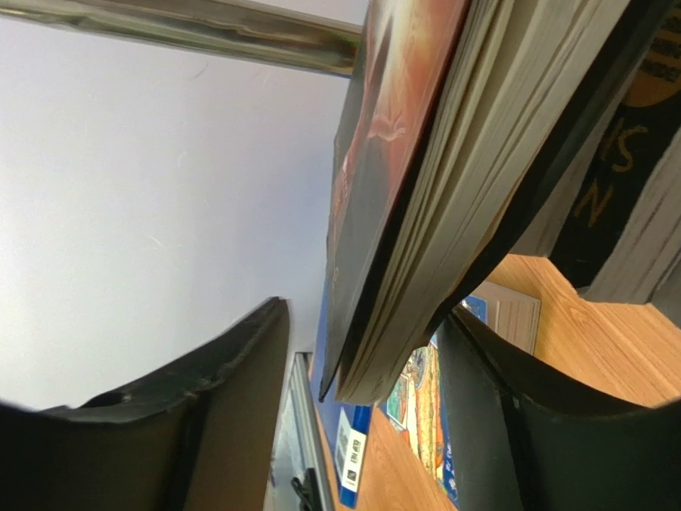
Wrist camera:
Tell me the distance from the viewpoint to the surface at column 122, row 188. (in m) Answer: 0.636 meters
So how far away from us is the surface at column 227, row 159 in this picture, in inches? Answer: 25.1 inches
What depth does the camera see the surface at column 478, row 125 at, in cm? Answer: 7.5 centimeters
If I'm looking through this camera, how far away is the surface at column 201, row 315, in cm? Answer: 77.1 centimeters
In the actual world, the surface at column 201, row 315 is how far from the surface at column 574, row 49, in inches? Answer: 29.8 inches
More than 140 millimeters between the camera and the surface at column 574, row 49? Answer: nope
